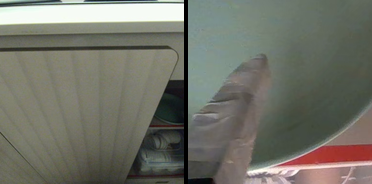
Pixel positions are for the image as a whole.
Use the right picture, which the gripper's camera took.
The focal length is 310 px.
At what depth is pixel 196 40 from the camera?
19.0 cm

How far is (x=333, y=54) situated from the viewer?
18.0cm

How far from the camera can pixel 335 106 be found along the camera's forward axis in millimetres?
163

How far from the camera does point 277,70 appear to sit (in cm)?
18.0

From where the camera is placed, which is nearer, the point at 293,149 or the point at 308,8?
the point at 293,149

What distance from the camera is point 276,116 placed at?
0.562 ft

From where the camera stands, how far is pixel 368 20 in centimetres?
18.2

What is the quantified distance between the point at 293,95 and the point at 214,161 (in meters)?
0.097

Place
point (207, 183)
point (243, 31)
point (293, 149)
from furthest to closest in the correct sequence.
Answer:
point (243, 31) → point (293, 149) → point (207, 183)

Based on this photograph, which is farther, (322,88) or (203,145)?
(322,88)

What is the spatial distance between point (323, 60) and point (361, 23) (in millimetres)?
34

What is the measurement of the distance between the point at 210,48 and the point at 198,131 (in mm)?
103

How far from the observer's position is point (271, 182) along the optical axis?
0.368 m

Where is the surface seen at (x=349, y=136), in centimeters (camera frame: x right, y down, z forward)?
(3.9, 2.5, 16.9)

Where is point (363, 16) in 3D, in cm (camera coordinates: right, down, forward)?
(5.1, -4.7, 18.5)

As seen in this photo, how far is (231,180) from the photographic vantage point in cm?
8.6

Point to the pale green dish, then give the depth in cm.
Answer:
(221, 11), 19.6 cm
